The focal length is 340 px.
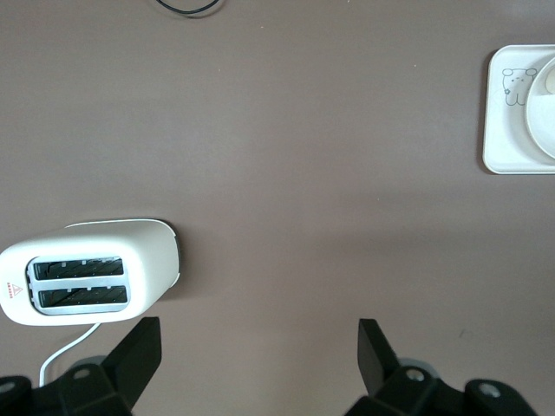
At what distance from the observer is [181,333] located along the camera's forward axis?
654 mm

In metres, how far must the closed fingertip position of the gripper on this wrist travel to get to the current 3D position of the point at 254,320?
0.509

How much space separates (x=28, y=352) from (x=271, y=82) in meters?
0.702

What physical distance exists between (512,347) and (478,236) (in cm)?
24.0

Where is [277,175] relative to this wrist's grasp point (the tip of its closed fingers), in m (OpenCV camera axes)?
(0.006, -0.128, 0.450)

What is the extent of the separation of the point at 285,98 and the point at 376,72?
0.547ft

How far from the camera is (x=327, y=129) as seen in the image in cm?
60.3

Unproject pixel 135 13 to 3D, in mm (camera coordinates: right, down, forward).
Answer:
(-251, -344, 578)

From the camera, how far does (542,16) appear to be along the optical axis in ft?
1.897

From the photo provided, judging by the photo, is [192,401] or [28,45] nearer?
[28,45]

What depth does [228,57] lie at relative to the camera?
1.926ft

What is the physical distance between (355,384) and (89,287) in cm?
52.5

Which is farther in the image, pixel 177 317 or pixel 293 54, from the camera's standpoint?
pixel 177 317

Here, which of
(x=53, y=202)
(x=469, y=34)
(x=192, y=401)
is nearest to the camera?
(x=469, y=34)

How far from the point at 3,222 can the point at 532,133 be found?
0.983m

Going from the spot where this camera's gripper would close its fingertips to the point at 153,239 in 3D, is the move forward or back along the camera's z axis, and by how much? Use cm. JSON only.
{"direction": "forward", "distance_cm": 37.7}

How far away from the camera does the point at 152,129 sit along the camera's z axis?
0.604m

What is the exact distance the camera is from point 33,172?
61.4 centimetres

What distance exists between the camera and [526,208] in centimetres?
61.9

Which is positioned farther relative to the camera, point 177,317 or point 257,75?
point 177,317

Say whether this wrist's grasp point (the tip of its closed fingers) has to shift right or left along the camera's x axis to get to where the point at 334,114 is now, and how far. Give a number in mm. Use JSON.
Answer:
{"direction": "right", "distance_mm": 107}

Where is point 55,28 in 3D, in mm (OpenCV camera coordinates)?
(-391, -320, 581)

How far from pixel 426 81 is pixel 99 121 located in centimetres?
58.9

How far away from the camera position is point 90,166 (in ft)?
2.010

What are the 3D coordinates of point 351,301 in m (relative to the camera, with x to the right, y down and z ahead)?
(0.137, 0.172, 0.644)

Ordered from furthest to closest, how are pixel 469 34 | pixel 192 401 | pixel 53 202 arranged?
pixel 192 401 → pixel 53 202 → pixel 469 34

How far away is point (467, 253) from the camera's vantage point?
0.631m
